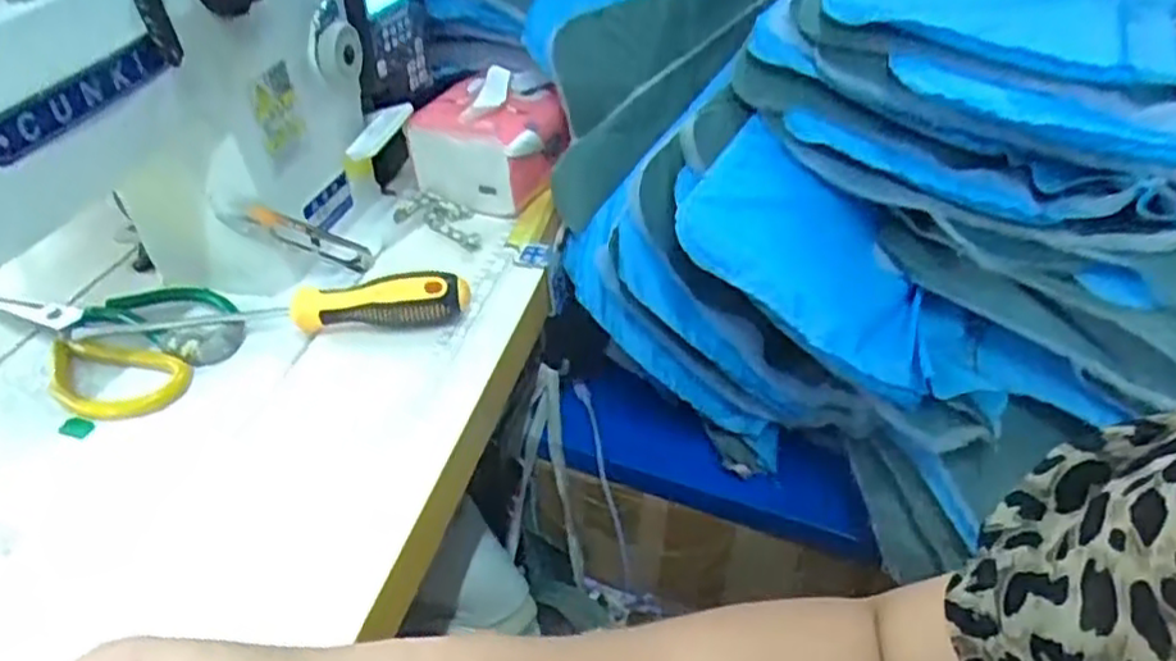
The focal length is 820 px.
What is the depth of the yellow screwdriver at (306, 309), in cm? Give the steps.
Edges: (73, 332), (468, 306)
Physical size across the line of sight ≈ 25.5 cm
Apparent size = sqrt((468 - 73)^2 + (332 - 306)^2) = 396 px
Distance = focal length * physical size / apparent size = 820 * 25.5 / 396 = 52.8 cm
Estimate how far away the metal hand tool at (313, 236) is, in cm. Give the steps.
Edges: (244, 213), (373, 263)
Physical size across the line of sight ≈ 9.6 cm
Apparent size = sqrt((373 - 244)^2 + (263 - 213)^2) = 138 px
Distance = focal length * physical size / apparent size = 820 * 9.6 / 138 = 57.0 cm
